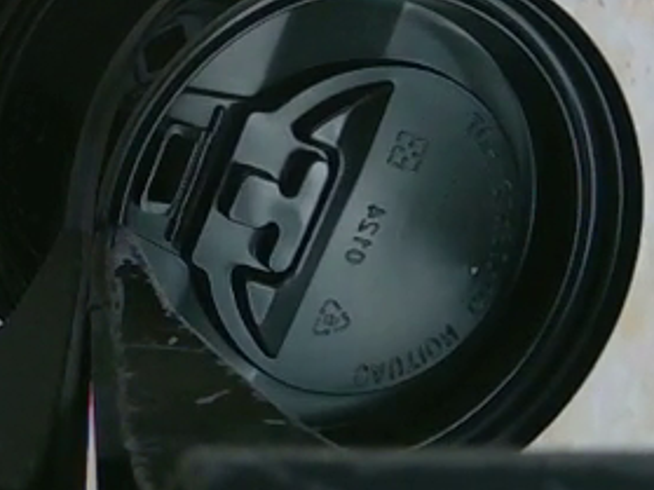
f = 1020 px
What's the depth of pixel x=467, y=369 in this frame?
~19.2 centimetres
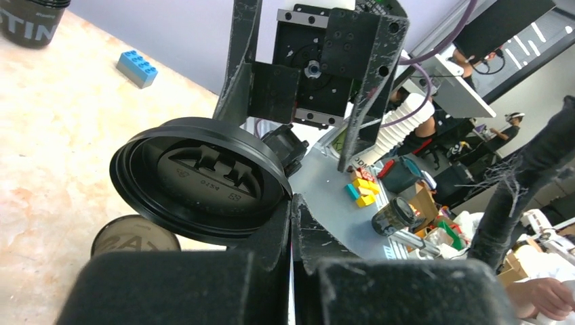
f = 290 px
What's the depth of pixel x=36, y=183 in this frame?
~36.7 centimetres
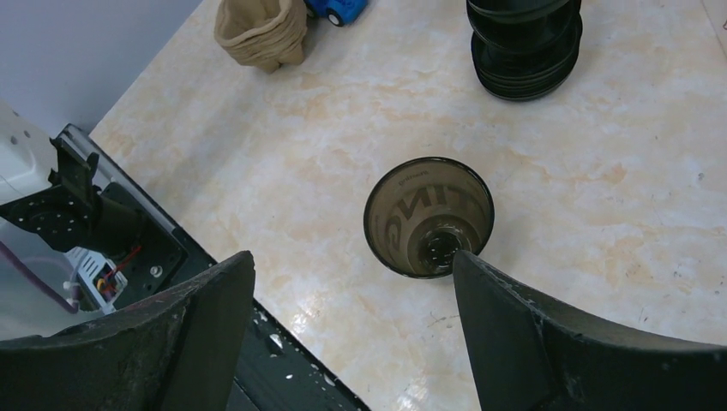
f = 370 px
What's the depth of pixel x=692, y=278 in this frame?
~26.6 centimetres
